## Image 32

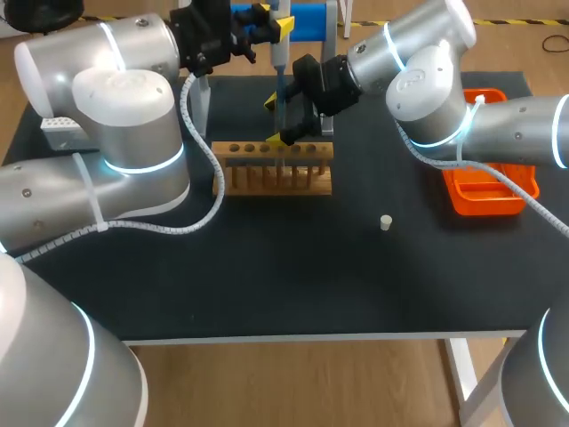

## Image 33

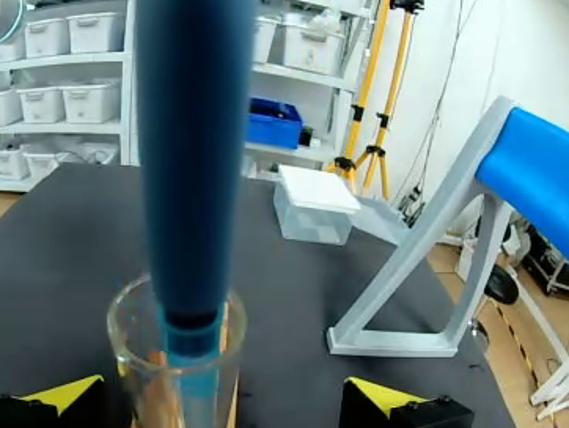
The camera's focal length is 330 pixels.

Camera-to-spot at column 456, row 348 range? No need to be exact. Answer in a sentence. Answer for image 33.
The depth is 0.3m.
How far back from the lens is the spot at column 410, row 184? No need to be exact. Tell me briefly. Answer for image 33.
Close to 2.5m.
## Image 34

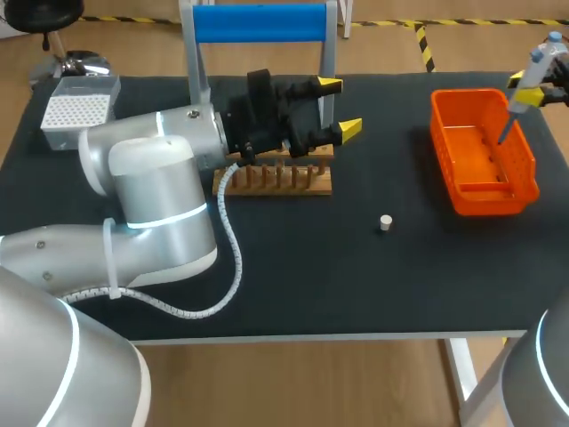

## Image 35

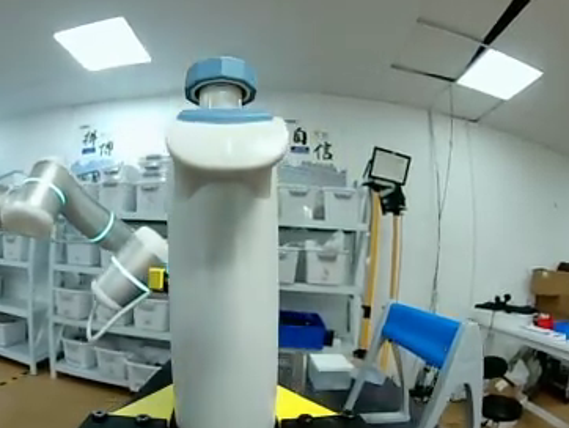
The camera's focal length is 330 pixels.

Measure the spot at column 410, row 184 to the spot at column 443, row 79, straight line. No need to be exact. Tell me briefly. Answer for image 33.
Just about 0.9m.
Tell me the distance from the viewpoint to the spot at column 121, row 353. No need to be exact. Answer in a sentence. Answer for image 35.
It's roughly 2.0m from the lens.
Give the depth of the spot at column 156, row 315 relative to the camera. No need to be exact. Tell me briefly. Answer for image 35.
2.1m or so.
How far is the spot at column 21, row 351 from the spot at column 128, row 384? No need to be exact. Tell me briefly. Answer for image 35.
Around 1.2m.
